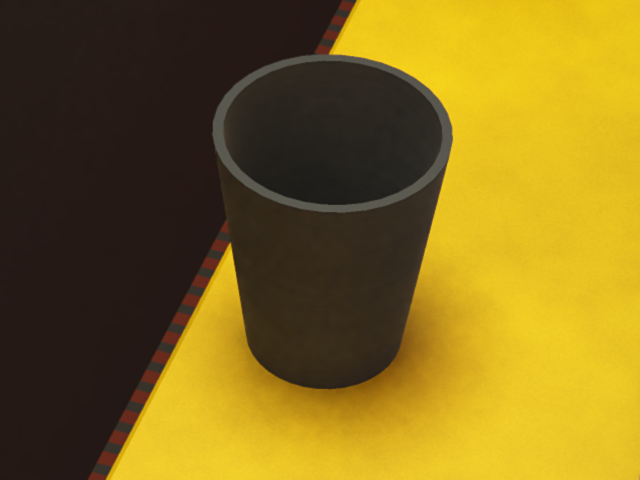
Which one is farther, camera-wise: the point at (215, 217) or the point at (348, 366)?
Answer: the point at (215, 217)
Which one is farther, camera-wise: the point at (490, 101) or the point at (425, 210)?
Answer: the point at (490, 101)
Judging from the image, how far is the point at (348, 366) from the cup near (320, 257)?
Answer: 5.4 centimetres
